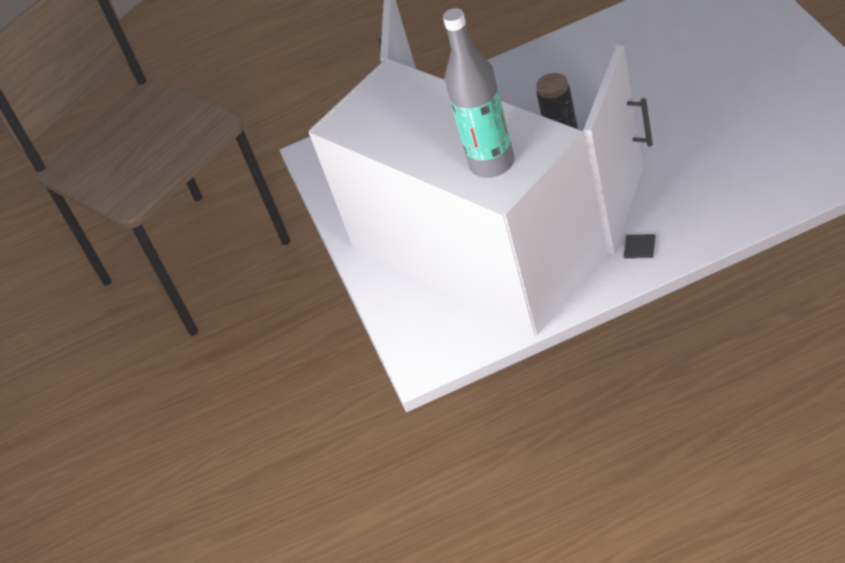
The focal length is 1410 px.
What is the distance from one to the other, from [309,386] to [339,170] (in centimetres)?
126.1

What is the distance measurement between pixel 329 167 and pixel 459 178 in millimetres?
305

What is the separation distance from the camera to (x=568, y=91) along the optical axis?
2656 millimetres

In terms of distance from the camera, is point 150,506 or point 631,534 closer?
point 631,534

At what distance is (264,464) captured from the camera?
11.480 ft

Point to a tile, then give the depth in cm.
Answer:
(639,246), 249.4 cm

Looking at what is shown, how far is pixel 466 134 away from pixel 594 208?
12.60 inches

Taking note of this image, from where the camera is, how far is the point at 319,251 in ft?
12.983

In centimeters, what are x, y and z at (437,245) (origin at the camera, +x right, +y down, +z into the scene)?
(2.5, -6.1, 242.6)

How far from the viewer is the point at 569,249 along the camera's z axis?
7.858 feet

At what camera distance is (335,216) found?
2.733 m

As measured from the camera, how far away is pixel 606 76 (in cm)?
236.7

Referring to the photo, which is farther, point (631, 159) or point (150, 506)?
point (150, 506)

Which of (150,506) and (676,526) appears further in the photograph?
(150,506)

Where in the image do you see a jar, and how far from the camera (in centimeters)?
(555, 99), 264.8 centimeters

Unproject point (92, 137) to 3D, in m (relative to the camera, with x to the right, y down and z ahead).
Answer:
(-0.883, -0.386, 3.777)

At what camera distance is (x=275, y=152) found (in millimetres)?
4285

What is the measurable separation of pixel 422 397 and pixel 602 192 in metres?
0.463

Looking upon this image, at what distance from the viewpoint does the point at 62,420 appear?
3.751 m
